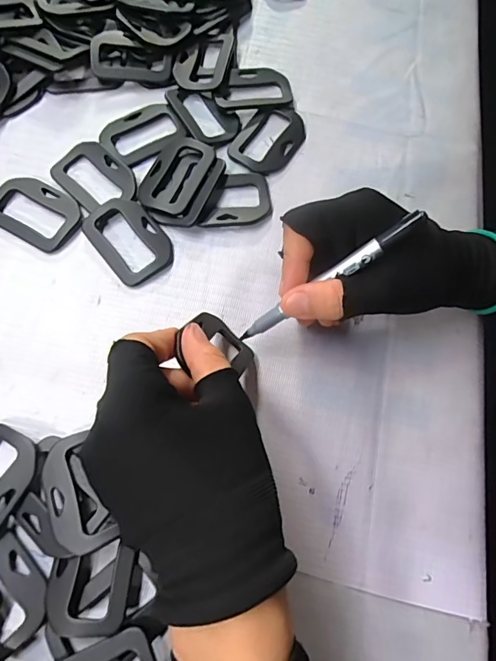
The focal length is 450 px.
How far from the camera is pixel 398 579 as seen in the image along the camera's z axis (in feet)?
0.819

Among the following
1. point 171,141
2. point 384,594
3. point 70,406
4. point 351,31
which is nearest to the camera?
point 384,594

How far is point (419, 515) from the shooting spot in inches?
10.17

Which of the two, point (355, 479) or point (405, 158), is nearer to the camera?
point (355, 479)

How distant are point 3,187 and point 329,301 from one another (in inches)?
9.41

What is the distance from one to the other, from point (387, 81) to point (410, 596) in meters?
0.356

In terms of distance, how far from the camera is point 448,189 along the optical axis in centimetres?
32.0

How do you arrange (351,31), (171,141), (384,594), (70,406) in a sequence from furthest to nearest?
(351,31)
(171,141)
(70,406)
(384,594)

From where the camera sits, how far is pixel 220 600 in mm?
168

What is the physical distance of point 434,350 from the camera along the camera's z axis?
0.282 meters

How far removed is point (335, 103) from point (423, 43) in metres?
0.106

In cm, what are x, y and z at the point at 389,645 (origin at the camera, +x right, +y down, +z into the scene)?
(7.3, 15.9, 24.0)

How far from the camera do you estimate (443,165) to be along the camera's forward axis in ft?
1.066

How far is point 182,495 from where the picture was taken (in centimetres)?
17.5

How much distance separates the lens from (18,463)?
25.5 cm

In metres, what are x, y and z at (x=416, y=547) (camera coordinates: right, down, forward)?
(0.093, 0.118, 0.254)

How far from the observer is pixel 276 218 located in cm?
31.2

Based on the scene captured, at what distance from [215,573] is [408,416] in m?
0.154

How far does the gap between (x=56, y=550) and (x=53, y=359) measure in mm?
104

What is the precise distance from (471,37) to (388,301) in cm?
28.4

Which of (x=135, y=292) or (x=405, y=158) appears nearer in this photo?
(x=135, y=292)

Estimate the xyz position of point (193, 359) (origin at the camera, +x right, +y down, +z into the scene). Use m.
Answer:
(-0.026, 0.013, 0.222)

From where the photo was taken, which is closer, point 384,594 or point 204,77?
point 384,594
